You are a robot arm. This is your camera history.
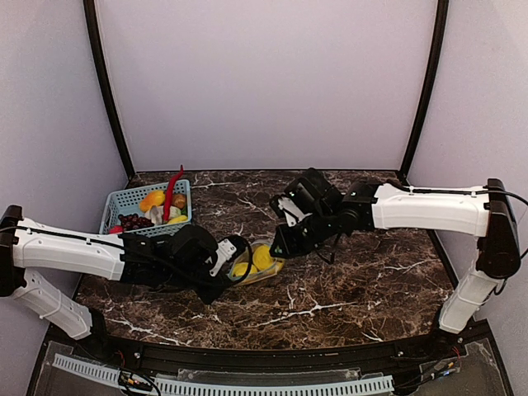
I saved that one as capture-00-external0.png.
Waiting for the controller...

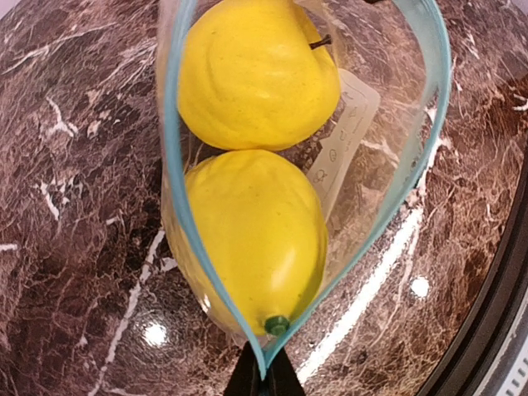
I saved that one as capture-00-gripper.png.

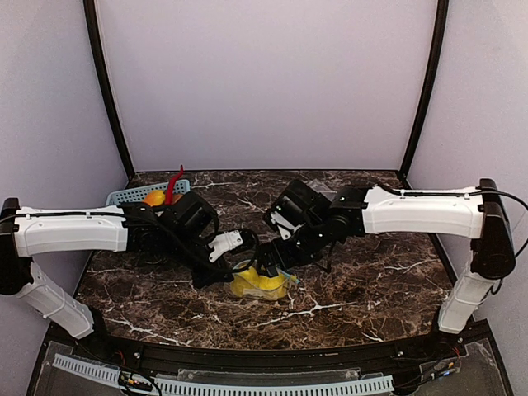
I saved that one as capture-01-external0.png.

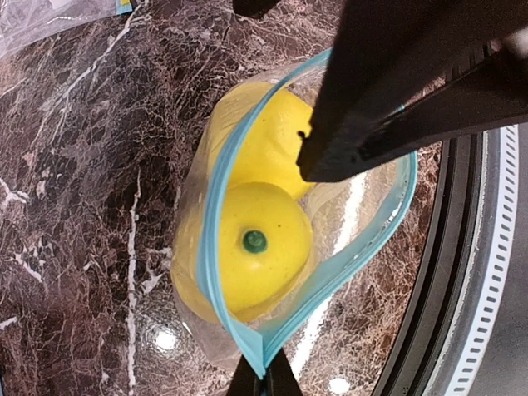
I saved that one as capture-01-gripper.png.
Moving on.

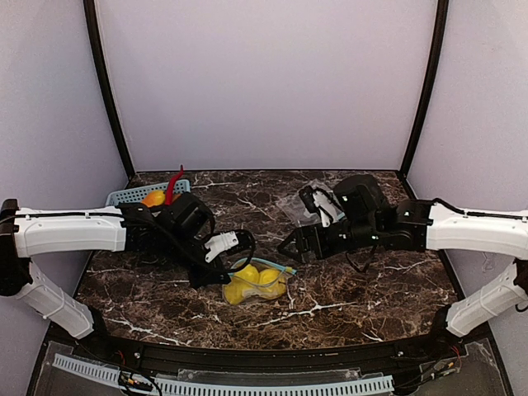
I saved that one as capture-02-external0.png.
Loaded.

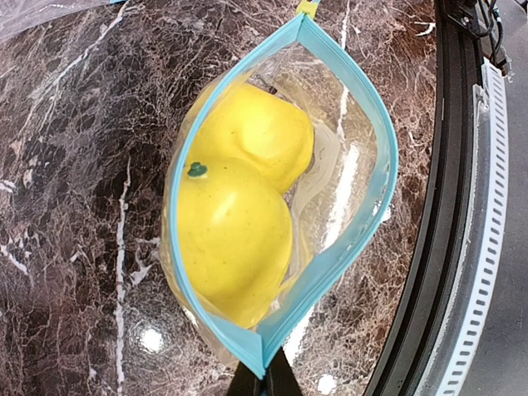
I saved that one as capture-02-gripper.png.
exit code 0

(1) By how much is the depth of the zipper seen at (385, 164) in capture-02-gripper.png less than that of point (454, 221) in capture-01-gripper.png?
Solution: 12.3cm
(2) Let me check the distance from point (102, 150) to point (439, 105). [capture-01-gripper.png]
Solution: about 22.9cm
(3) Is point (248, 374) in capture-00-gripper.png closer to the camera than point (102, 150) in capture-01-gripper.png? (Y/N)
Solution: Y
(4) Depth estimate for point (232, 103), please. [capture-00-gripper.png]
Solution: about 9.8cm
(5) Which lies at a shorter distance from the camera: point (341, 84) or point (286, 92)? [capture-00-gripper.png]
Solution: point (286, 92)
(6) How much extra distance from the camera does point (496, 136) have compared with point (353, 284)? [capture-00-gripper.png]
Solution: about 3.3cm
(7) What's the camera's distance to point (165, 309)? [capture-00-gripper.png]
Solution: about 17.1cm
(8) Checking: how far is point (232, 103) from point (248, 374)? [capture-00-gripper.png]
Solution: about 8.8cm
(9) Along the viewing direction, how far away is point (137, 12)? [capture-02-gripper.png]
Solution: about 21.8cm
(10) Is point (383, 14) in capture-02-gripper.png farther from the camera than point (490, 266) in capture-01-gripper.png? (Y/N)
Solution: Y
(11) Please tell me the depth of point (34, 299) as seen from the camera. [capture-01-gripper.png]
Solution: about 18.0cm
